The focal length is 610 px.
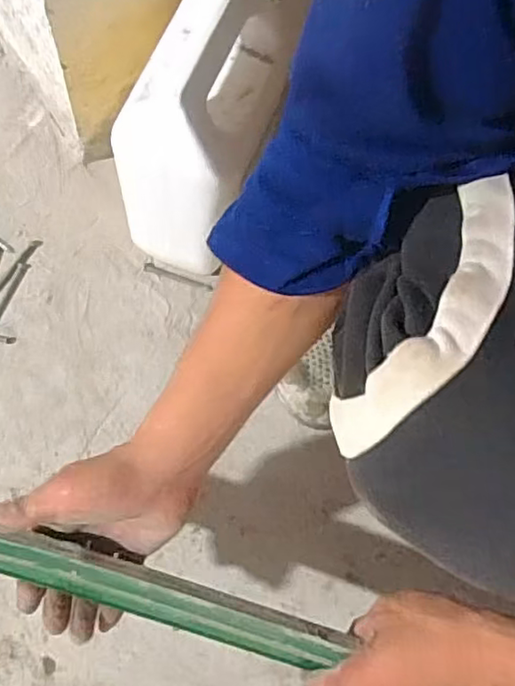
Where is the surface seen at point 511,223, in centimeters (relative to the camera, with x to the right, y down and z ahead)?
(9.7, -4.9, 25.1)

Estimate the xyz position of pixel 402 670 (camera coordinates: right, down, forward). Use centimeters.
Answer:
(8.1, 19.0, 40.2)

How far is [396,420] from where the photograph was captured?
0.725 ft

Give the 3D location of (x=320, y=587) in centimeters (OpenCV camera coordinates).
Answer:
(4.9, 20.7, 57.1)

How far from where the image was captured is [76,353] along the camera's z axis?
0.58m

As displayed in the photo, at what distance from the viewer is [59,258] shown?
59.9cm

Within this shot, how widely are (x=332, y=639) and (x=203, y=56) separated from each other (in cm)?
38.4

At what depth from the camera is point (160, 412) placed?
1.221 feet

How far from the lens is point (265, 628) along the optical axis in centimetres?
42.4

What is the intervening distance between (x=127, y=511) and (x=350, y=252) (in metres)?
0.20

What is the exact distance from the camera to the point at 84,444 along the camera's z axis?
566 mm

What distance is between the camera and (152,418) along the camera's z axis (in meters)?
0.37

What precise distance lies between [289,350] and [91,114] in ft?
1.11

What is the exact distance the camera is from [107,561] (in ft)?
1.34

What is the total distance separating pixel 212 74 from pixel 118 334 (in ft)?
0.95

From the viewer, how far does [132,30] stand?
1.594 ft
